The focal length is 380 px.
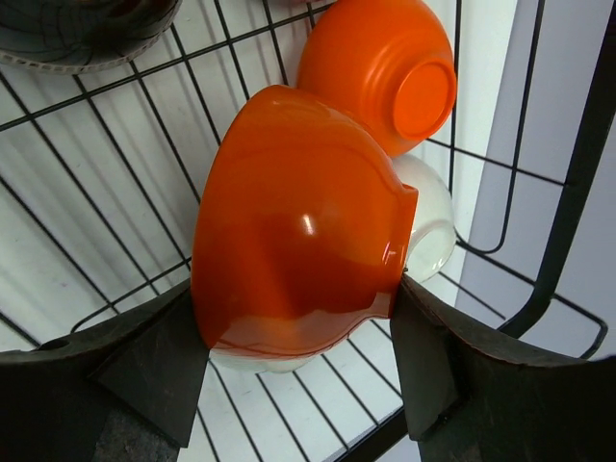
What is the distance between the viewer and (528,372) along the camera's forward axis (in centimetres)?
4.8

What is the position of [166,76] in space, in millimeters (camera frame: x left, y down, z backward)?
(84, -86, -212)

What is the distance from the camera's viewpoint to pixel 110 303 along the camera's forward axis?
247 mm

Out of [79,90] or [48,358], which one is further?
[79,90]

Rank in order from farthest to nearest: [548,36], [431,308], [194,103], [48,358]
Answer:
[548,36] → [194,103] → [431,308] → [48,358]

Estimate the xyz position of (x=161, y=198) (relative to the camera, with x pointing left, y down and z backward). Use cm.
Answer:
(10.1, -2.0, -24.6)

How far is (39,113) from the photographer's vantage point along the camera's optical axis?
175 millimetres

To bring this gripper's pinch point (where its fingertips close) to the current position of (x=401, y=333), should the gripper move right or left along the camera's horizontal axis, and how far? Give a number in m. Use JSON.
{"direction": "right", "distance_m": 0.032}

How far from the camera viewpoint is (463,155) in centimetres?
39.9

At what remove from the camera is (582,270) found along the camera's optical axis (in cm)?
37.7

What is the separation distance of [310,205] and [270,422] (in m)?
0.42

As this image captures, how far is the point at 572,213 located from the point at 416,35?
148 millimetres

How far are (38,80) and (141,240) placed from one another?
108 millimetres

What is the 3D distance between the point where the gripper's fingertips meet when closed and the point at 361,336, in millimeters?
343

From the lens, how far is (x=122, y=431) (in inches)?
2.97

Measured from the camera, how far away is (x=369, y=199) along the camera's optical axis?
0.12 meters

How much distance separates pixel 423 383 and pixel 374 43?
178 millimetres

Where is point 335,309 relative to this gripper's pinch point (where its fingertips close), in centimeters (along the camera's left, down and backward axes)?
(-1.1, 0.7, 3.2)

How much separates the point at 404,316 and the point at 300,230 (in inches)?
1.60

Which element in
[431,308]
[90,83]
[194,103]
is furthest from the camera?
[194,103]

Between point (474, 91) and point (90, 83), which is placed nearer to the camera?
point (90, 83)

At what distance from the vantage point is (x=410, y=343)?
107 mm

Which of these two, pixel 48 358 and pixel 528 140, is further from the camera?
pixel 528 140

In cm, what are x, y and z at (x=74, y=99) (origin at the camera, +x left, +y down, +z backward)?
(11.7, -6.3, -18.1)

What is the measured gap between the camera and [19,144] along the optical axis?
193mm

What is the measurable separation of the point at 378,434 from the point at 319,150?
0.22 metres

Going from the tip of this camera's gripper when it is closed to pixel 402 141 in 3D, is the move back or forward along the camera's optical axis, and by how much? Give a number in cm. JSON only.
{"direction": "forward", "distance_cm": 8.7}
